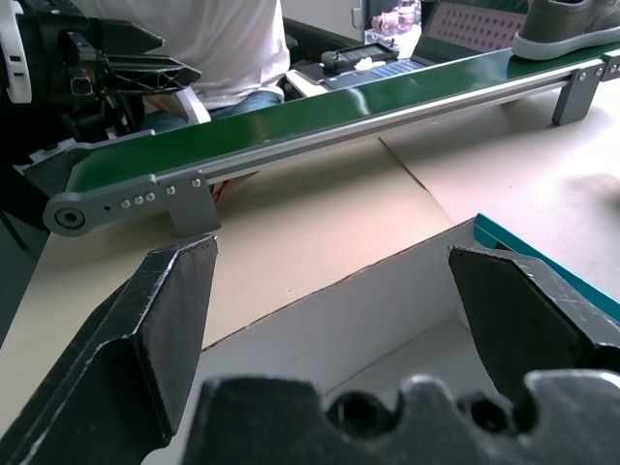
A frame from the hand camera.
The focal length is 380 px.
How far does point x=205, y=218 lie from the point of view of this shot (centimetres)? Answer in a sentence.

That's 35.6 centimetres.

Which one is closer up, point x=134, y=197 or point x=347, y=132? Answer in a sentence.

Point x=134, y=197 is nearer.

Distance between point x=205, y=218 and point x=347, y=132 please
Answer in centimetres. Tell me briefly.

Approximately 15.7 centimetres.

